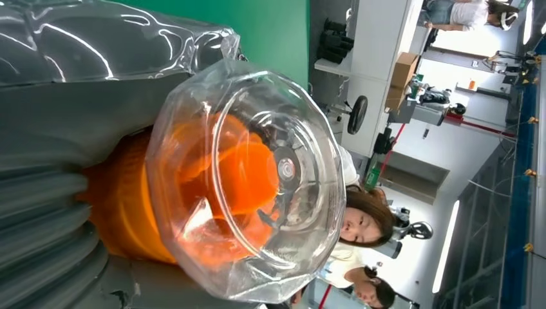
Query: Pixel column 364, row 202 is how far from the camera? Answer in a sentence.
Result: That's 1.071 m.
